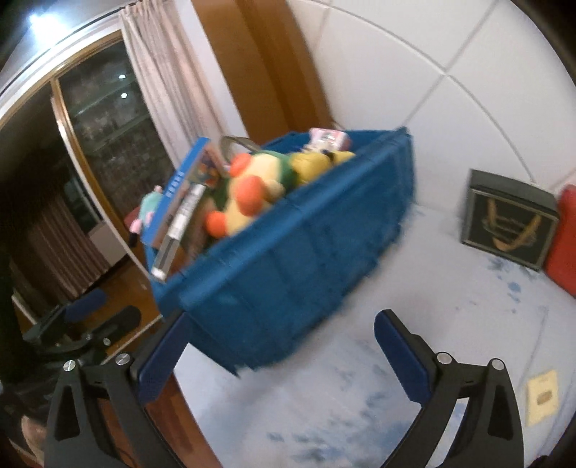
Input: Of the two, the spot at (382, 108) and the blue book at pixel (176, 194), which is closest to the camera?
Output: The blue book at pixel (176, 194)
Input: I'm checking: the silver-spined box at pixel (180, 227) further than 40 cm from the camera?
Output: No
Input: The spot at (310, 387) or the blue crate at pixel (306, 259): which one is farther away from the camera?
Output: The spot at (310, 387)
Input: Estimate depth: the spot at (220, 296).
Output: 22.6 cm
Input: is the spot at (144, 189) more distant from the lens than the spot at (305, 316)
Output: Yes
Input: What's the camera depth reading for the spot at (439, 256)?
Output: 46.4 cm
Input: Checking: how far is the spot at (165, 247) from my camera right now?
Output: 24.1 cm
